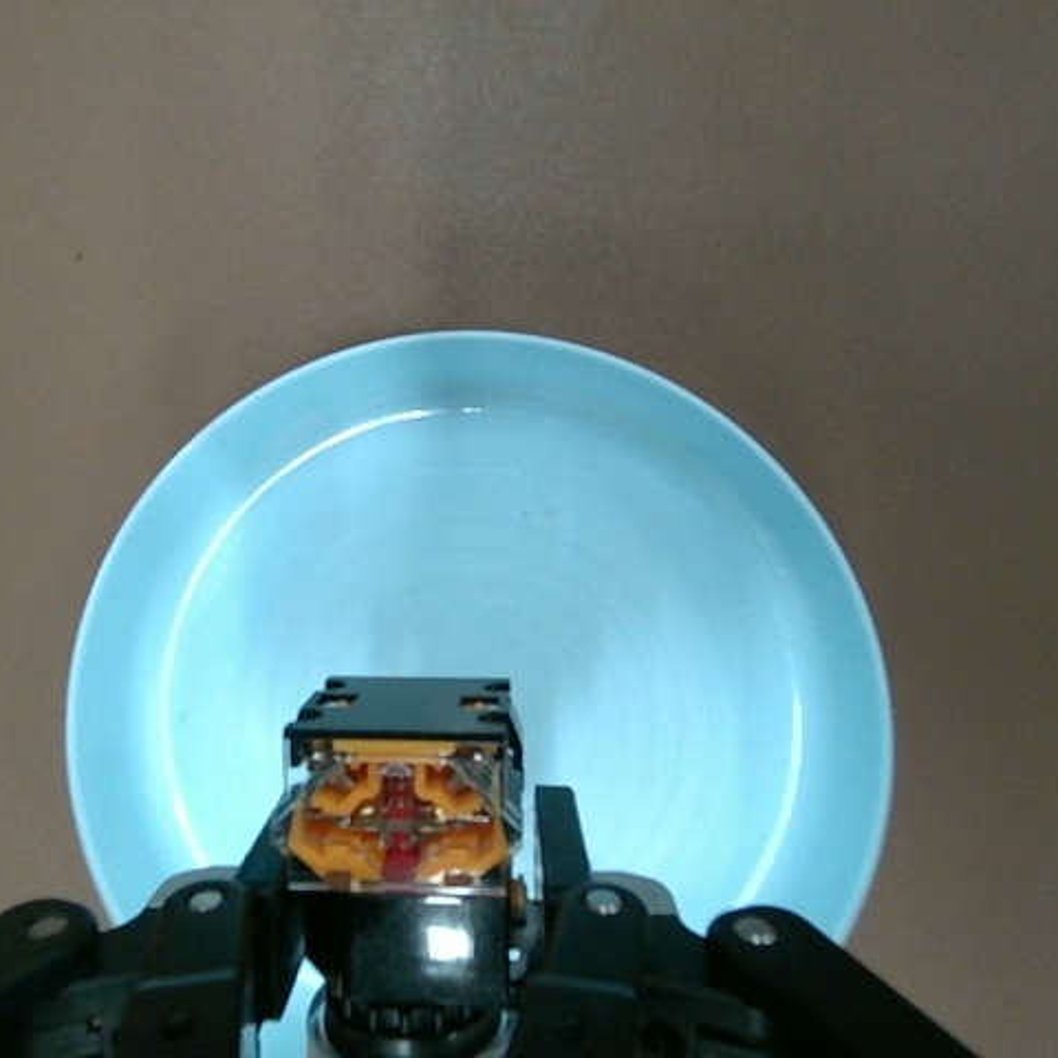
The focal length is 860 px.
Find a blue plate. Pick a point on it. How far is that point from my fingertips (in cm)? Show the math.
Where the fingertips would meet: pixel (427, 861), depth ≈ 16.4 cm
Blue plate: pixel (433, 505), depth ≈ 20.3 cm
Ahead = object depth − fingertip depth = 20.3 − 16.4 = 3.9 cm
Right of the fingertips ≈ -0.1 cm
Down from the fingertips ≈ -7.0 cm
Total distance = √(ahead² + right² + down²) = √(3.9² + (-0.1)² + (-7.0)²) = 8.0 cm
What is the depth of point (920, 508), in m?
0.20
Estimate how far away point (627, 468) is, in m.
0.20
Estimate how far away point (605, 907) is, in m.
0.12
